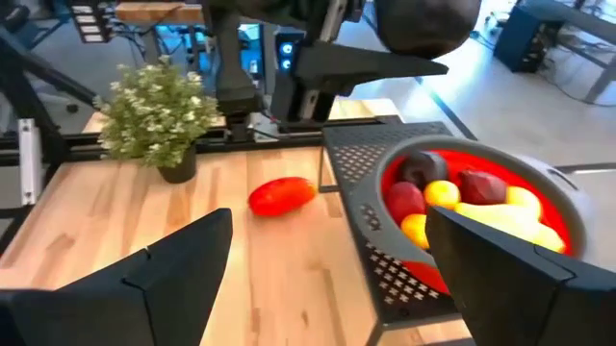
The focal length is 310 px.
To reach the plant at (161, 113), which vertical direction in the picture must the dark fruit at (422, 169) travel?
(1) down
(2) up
(2)
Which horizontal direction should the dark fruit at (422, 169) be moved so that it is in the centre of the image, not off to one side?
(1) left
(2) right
(1)
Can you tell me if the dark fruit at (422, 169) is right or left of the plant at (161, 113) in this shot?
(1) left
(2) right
(2)
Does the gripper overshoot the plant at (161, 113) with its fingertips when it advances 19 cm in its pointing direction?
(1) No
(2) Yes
(1)
